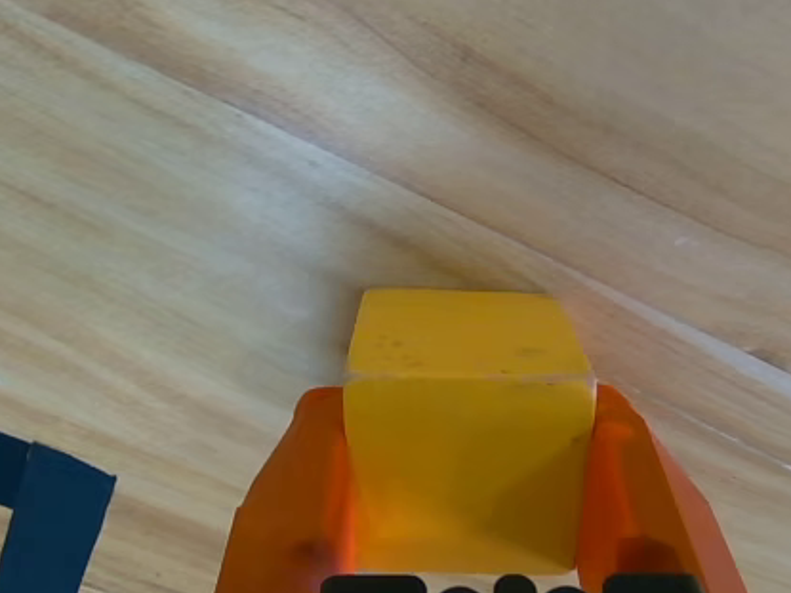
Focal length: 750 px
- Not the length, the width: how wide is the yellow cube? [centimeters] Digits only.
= 4.0
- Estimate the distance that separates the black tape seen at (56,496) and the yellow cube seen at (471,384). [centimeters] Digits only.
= 11.2
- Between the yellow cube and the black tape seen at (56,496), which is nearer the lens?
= yellow cube
